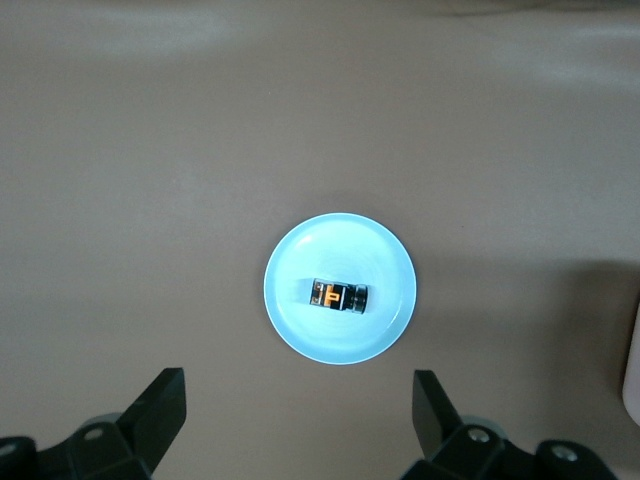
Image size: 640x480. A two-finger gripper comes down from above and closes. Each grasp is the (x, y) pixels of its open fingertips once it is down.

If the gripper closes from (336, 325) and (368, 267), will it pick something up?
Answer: Yes

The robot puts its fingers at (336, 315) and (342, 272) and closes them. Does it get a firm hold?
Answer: Yes

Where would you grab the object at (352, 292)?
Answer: [[335, 314], [342, 273]]

